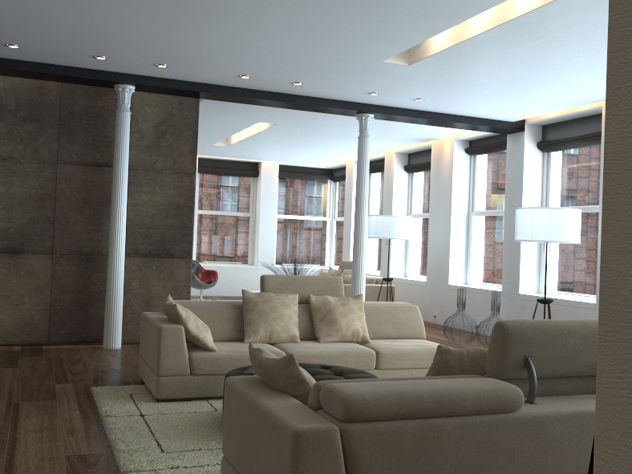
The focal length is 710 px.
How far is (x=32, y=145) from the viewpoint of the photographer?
7791 mm

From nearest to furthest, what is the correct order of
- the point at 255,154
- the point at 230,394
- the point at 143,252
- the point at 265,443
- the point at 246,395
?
the point at 265,443 < the point at 246,395 < the point at 230,394 < the point at 143,252 < the point at 255,154

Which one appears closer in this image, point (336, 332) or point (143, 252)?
point (336, 332)

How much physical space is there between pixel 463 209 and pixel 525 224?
3.78 m

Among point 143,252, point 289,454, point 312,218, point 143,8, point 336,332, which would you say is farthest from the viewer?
point 312,218

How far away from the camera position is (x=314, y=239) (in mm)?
16625

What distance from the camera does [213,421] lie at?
480 cm

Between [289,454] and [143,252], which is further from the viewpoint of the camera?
[143,252]

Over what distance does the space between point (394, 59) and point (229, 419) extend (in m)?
4.46

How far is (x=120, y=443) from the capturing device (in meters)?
4.24

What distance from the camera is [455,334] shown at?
33.8ft

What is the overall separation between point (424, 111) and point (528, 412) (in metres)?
6.61

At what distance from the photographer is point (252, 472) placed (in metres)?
2.94

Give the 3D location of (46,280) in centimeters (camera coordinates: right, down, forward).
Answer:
(-295, 47, 786)

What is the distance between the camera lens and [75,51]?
272 inches

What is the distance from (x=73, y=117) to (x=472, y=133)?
586 centimetres

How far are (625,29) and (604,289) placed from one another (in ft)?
1.76

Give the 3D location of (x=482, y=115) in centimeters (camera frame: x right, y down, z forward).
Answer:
(218, -158, 923)

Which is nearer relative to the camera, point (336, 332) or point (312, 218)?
point (336, 332)

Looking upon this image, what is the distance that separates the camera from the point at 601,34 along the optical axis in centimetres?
558

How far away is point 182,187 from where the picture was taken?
839 cm

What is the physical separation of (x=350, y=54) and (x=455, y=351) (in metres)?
4.04

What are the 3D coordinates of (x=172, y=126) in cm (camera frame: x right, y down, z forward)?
(-167, -130, 834)
